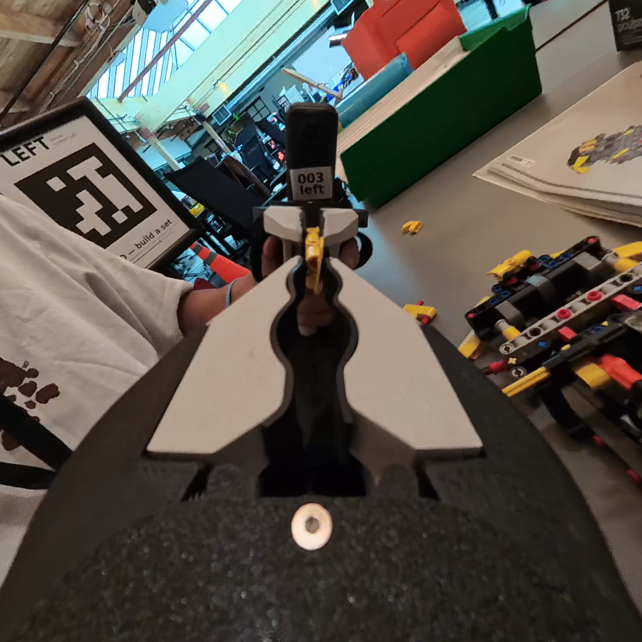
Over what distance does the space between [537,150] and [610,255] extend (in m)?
0.228

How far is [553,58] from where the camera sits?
491mm

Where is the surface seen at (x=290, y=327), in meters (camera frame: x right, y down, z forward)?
(-0.010, 0.001, 0.107)

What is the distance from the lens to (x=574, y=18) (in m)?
0.551

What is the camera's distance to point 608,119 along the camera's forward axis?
301 millimetres

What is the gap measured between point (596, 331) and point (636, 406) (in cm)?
4.1

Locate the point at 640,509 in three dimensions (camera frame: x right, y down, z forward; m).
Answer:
(0.119, 0.069, 0.133)

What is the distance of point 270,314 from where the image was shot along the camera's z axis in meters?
0.100

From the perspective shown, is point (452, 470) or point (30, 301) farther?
point (30, 301)

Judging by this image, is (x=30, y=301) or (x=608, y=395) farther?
(x=30, y=301)

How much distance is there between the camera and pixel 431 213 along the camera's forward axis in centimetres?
39.4

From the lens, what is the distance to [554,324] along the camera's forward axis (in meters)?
0.173

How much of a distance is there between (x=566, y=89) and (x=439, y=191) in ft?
0.645

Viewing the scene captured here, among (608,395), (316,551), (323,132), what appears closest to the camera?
(316,551)

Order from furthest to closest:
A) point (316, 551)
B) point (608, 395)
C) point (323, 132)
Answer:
point (323, 132) > point (608, 395) > point (316, 551)

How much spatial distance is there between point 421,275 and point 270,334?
0.843ft

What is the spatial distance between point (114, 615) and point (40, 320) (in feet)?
1.076

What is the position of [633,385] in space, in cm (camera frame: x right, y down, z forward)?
(11.3, 2.2, 12.4)

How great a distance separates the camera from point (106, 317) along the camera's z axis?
13.73 inches

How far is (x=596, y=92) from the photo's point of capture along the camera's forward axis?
34.7 centimetres

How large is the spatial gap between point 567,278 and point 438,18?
136.4 cm

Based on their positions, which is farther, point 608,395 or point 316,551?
point 608,395

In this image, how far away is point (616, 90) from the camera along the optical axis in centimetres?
32.9
